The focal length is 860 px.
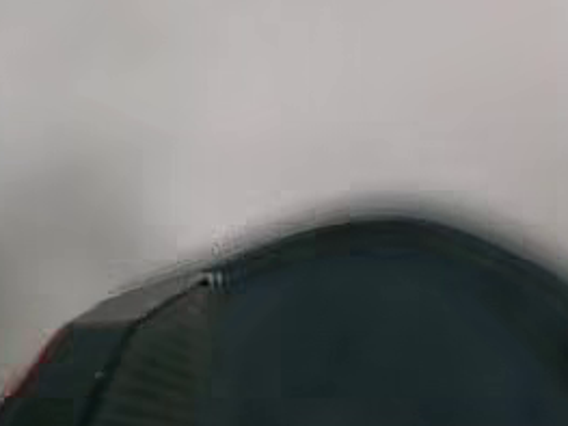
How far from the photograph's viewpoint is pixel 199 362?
0.326ft

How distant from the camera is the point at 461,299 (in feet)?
0.678

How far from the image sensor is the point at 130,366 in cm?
7.8

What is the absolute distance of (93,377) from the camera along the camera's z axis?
0.073 meters

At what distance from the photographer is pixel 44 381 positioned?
0.075m

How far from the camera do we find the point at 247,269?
232 mm

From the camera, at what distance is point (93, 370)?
0.074 m

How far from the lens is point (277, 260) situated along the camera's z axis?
0.759 ft

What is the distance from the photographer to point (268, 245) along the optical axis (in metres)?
0.236

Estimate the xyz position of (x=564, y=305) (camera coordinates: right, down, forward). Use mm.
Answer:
(67, 22, 196)

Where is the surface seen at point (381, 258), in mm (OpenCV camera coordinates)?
(26, 12, 223)
